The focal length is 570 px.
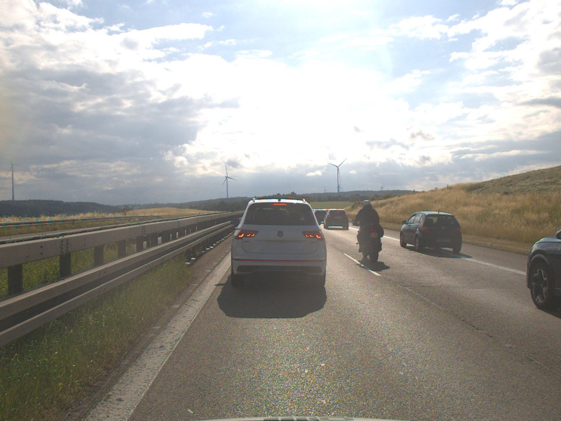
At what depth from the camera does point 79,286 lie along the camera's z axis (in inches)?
236

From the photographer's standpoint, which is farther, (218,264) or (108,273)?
(218,264)

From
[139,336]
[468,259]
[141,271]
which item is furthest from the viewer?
[468,259]

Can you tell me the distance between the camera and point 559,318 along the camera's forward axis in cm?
813

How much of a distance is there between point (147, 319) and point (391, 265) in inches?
365

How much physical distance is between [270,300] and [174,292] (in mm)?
1642

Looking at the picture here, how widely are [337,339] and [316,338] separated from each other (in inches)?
10.7

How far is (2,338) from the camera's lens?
4271 mm

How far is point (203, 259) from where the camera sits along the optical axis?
676 inches

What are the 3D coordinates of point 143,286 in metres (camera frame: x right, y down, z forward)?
(-1.99, 1.06, 8.21)

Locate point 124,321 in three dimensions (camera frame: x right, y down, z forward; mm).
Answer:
(-1863, 1259, 6760)

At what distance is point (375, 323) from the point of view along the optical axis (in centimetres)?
758

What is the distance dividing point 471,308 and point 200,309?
417 centimetres

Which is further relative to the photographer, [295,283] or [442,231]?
[442,231]

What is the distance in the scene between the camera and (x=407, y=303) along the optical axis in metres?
9.05

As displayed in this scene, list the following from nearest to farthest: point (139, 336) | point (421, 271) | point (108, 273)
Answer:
point (139, 336)
point (108, 273)
point (421, 271)

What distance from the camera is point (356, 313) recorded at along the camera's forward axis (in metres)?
8.24

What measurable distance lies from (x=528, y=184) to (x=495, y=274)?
68.7m

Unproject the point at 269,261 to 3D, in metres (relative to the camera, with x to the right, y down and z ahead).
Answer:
(-0.20, 0.87, 10.00)

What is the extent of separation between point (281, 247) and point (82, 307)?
4.20 meters

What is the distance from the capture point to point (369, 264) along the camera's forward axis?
15.4m

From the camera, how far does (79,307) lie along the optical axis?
5875 mm

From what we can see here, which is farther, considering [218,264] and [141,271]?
[218,264]
